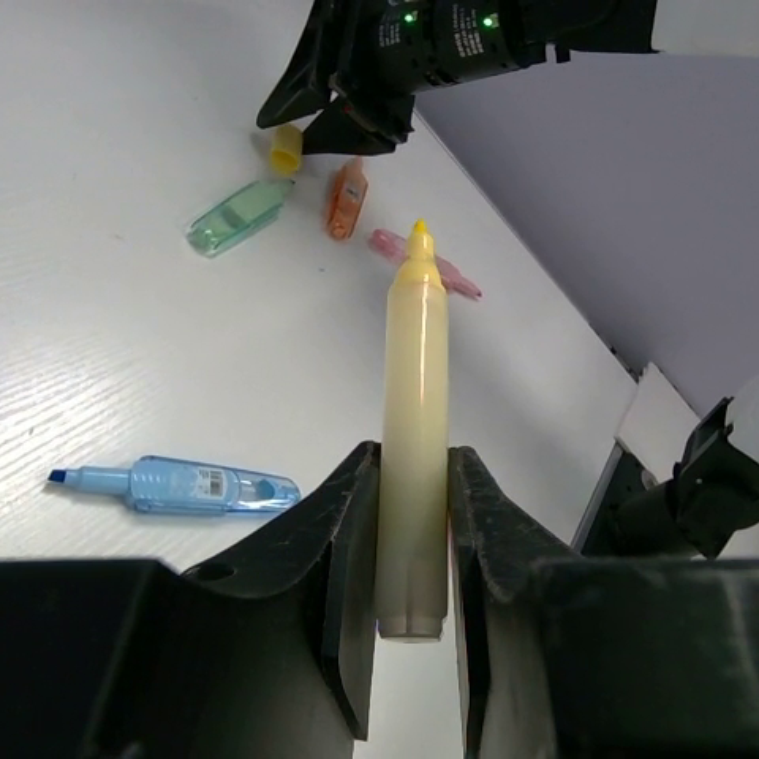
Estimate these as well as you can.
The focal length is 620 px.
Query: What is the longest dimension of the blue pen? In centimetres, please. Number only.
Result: 11.4
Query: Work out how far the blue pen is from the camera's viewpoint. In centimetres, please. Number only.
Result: 28.1
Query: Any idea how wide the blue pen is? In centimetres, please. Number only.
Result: 2.4
